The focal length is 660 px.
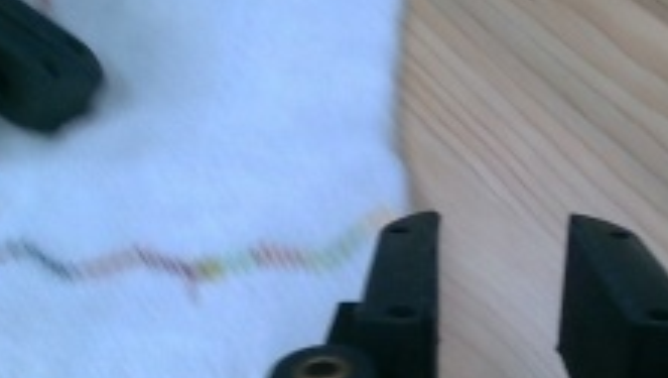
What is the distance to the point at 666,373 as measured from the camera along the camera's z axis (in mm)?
67

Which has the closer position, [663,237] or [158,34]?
[663,237]

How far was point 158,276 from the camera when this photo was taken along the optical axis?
159 millimetres

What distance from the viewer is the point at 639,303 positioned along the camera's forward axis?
72 millimetres

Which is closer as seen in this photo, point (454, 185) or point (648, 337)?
point (648, 337)

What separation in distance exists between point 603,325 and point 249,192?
10.8 centimetres

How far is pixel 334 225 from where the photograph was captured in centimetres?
16.0

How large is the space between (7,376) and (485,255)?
10.7cm

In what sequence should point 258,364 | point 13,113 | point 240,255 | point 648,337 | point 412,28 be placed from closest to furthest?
1. point 648,337
2. point 258,364
3. point 240,255
4. point 13,113
5. point 412,28

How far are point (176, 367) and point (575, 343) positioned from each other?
8.6 centimetres

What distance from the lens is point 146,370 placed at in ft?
0.471

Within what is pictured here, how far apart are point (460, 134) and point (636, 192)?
49 mm

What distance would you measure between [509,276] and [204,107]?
0.097 meters

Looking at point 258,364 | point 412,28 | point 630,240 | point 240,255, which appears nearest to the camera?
point 630,240

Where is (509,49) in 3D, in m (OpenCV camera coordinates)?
(0.054, -0.042, 0.198)

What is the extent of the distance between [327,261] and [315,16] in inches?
3.61

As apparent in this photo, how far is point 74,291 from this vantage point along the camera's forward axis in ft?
0.525

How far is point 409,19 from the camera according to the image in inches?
8.40

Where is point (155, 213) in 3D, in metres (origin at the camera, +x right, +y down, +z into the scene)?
(-0.042, 0.006, 0.169)

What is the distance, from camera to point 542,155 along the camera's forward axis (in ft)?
0.561

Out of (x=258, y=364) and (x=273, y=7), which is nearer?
(x=258, y=364)

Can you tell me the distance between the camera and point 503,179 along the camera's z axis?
16.8 cm

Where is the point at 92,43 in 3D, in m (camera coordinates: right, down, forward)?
(-0.071, -0.043, 0.216)
